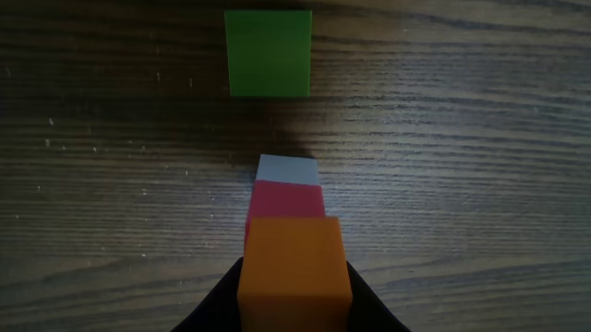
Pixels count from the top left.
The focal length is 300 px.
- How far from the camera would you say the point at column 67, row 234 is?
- about 0.159 m
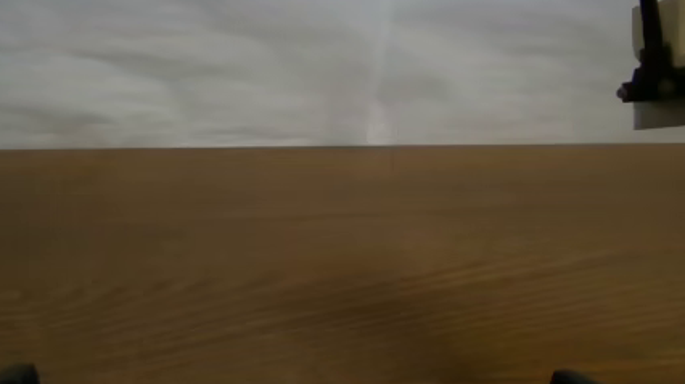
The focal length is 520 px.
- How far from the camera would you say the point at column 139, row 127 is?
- about 0.581 m
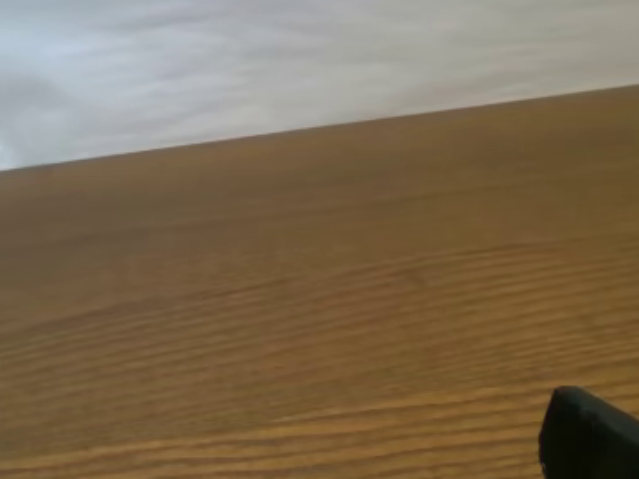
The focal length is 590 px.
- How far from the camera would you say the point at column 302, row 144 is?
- about 0.590 m
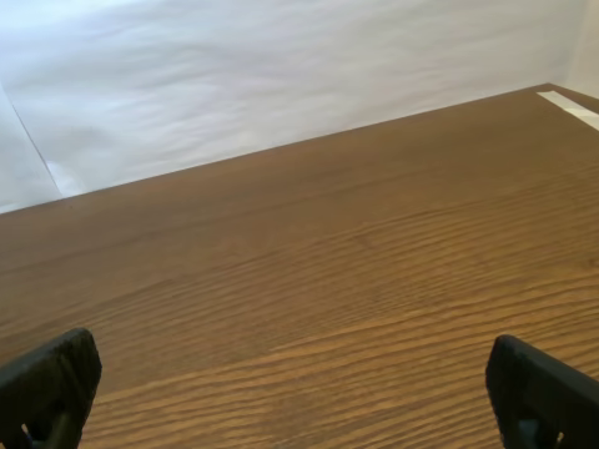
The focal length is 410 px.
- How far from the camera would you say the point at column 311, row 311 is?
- about 0.338 m
